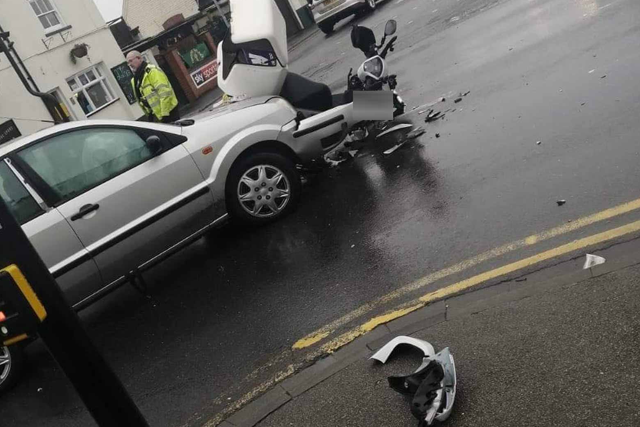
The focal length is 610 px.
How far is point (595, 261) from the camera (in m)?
3.744
